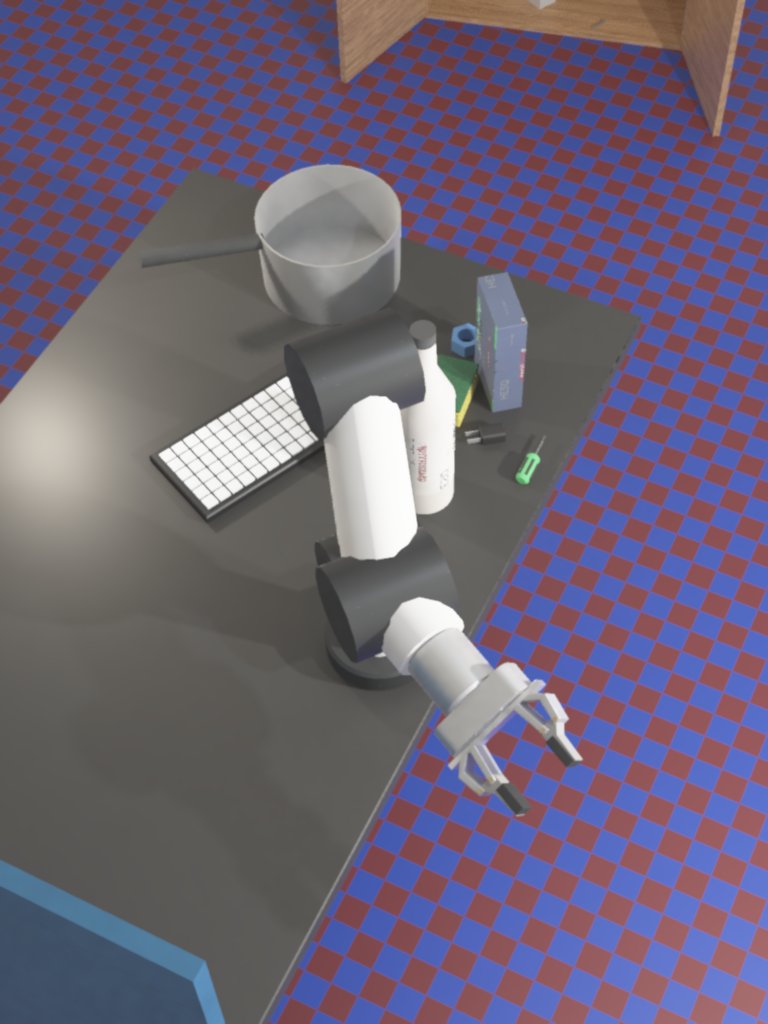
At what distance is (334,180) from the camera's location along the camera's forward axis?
2235mm

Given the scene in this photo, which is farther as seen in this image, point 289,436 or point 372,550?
point 289,436

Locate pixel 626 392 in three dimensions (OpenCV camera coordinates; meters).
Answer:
(0.443, -0.218, 2.892)

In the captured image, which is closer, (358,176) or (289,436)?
(289,436)

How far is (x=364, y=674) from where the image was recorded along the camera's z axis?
1828 mm

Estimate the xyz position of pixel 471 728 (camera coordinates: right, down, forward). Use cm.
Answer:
(7.9, 19.7, 144.0)

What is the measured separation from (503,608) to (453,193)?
99.7cm

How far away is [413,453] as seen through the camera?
1.903 metres

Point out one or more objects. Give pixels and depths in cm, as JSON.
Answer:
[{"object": "pot", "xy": [317, 233], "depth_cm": 229.5}, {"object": "screwdriver", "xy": [529, 466], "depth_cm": 201.8}]

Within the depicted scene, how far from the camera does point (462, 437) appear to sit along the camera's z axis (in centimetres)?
207.2

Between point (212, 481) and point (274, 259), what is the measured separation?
329mm

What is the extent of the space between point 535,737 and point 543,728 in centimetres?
108.0

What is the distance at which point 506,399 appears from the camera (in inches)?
81.88

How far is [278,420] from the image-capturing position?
2.074 meters

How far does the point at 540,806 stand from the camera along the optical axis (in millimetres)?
2414

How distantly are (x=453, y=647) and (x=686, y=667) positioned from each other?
3.871ft

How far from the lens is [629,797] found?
2419 millimetres

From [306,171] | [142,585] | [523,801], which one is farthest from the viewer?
[306,171]
